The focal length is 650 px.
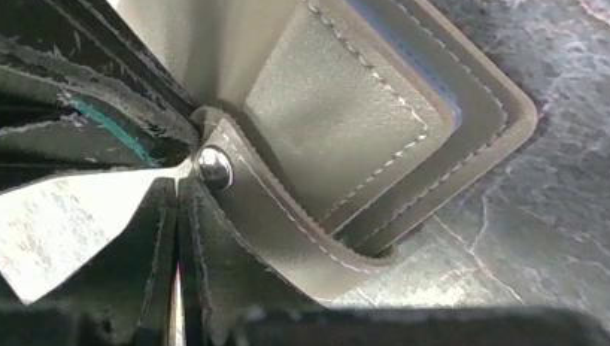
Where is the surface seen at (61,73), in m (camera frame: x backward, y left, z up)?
(-0.085, 0.034, 0.014)

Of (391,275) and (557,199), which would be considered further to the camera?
(391,275)

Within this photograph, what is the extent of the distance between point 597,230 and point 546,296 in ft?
0.056

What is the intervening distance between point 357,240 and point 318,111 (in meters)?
0.030

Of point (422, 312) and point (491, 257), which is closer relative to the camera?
point (422, 312)

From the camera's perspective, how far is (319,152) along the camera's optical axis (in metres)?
0.120

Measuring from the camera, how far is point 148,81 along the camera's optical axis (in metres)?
0.111

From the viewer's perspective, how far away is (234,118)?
0.130m

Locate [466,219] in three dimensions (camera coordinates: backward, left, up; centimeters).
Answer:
(-13.1, -3.0, -0.9)

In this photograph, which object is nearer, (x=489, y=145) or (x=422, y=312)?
(x=422, y=312)

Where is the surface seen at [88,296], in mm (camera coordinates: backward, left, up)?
(-78, 27, -15)

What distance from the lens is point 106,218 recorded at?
207mm

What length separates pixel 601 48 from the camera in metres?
0.106

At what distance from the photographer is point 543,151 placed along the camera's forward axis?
0.117 meters

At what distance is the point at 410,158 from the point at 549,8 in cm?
3.2

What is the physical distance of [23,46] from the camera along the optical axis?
0.073 meters

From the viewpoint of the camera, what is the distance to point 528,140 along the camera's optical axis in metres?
0.118

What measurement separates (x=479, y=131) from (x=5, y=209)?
0.203 metres

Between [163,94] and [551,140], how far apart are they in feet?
0.219

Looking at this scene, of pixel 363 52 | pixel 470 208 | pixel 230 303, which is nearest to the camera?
pixel 230 303

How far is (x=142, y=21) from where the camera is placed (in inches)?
5.49

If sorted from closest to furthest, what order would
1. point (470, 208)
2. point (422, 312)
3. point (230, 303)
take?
point (422, 312)
point (230, 303)
point (470, 208)

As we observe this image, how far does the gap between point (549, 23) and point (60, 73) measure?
0.076 m
